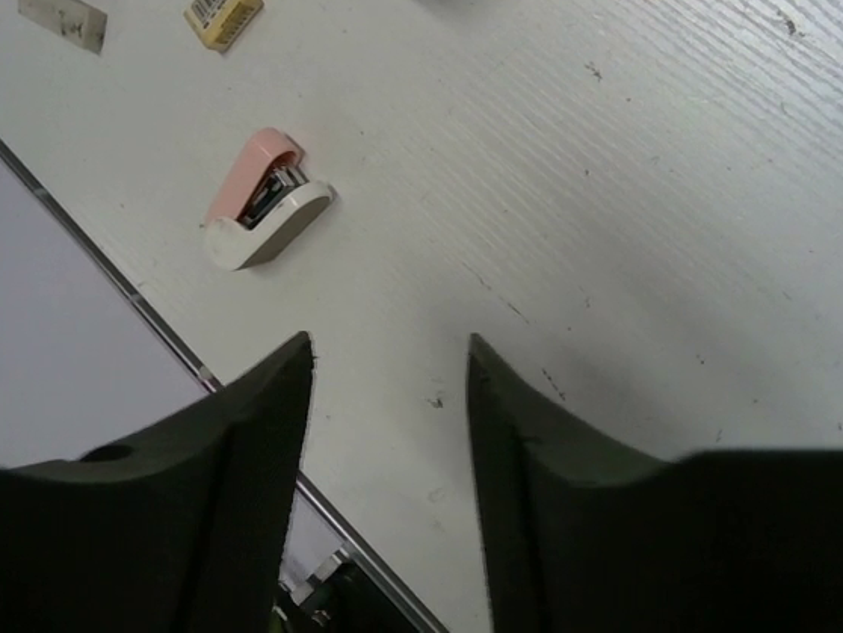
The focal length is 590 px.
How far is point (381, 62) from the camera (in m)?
0.25
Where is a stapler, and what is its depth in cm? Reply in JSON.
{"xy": [265, 203], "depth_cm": 27.1}
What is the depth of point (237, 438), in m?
0.09
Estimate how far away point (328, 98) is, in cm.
26.7
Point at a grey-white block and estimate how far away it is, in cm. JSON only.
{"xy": [46, 5], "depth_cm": 31.4}
